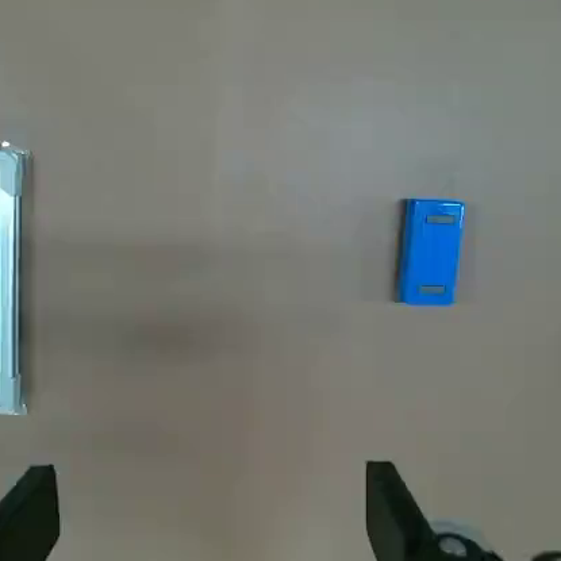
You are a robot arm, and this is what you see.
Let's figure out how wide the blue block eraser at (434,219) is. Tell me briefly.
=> The width of the blue block eraser at (434,219) is 5.7 centimetres.
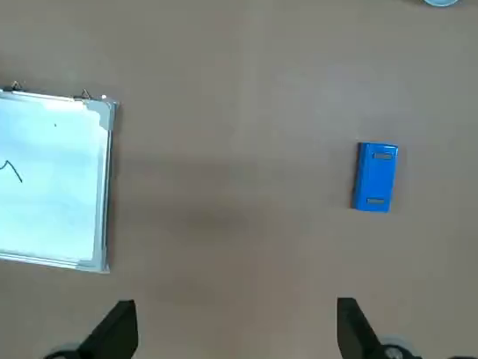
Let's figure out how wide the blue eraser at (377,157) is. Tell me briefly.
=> The width of the blue eraser at (377,157) is 5.7 centimetres.
